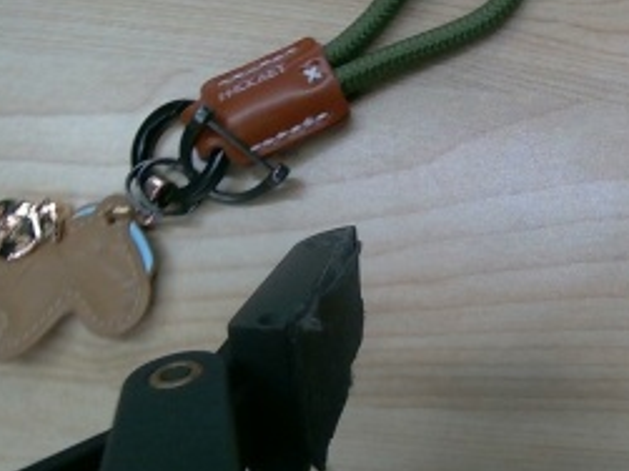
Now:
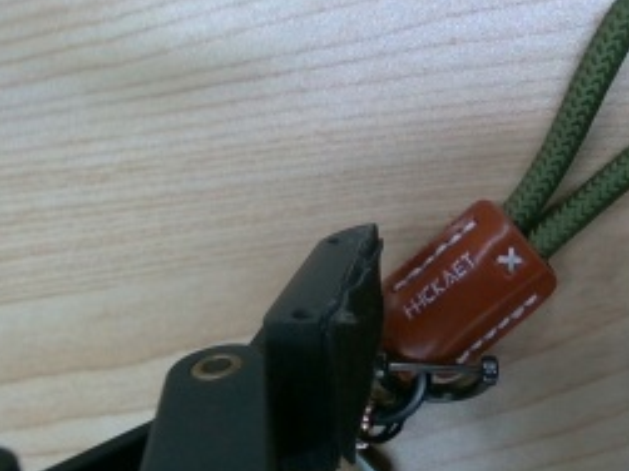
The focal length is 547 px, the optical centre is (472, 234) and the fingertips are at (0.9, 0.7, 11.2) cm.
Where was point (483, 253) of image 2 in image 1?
[292, 65]
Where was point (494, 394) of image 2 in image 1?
[284, 208]
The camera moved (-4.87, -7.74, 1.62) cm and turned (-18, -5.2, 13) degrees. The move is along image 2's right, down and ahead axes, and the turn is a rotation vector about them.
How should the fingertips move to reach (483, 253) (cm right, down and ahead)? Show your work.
Match in image 1: (292, 65)
Lens distortion: small
Corrected for the turn = (292, 65) rotated by (18, 5.2, -13) degrees = (265, -92)
Shift in y = -92 − 253 = -345 px
Pixels from centre = -92 − 234 = -326 px
Depth = (focal length × move down − pixels from centre × move ahead) / shift = (547 × (-7.74) − (-326) × 1.62) / (-345) = (-4233.78 − (-528.12)) / (-345) = -3705.66 / (-345) = 10.7 cm
Right of the camera = (x − centre x) × depth / focal length = (483 − 472) × 10.7 / 547 = 0.2 cm
Down from the camera = (y − centre y) × depth / focal length = (253 − 234) × 10.7 / 547 = 0.4 cm
From the fingertips = (right, down, depth) − fingertips = (0.2, 0.4, 10.7) − (0.9, 0.7, 11.2) = (-0.7, -0.3, -0.5) cm
Would the fingertips close on that exact spot? yes
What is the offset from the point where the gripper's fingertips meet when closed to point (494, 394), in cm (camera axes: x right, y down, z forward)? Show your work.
Match in image 1: (284, 208)
Lens distortion: small
Corrected for the turn = (284, 208) rotated by (18, 5.2, -13) degrees = (309, 72)
Shift in y = 72 − 394 = -322 px
Pixels from centre = 72 − 234 = -162 px
Depth = (focal length × move down − pixels from centre × move ahead) / shift = (547 × (-7.74) − (-162) × 1.62) / (-322) = (-4233.78 − (-262.44)) / (-322) = -3971.34 / (-322) = 12.3 cm
Right of the camera = (x − centre x) × depth / focal length = (494 − 472) × 12.3 / 547 = 0.5 cm
Down from the camera = (y − centre y) × depth / focal length = (394 − 234) × 12.3 / 547 = 3.6 cm
From the fingertips = (right, down, depth) − fingertips = (0.5, 3.6, 12.3) − (0.9, 0.7, 11.2) = (-0.4, 2.9, 1.1) cm
Would the fingertips close on that exact spot? no
